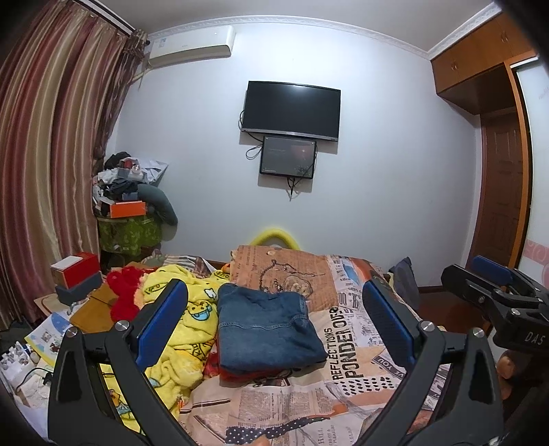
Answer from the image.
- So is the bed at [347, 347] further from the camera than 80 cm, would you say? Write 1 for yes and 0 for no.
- 0
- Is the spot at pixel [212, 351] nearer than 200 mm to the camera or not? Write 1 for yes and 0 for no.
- 0
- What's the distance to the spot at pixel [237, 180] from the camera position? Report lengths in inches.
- 62.2 in
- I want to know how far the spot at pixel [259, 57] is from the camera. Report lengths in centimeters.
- 137.0 cm
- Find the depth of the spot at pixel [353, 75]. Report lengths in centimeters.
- 136.2 cm
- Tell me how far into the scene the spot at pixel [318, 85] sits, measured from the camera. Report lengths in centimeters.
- 140.1 cm
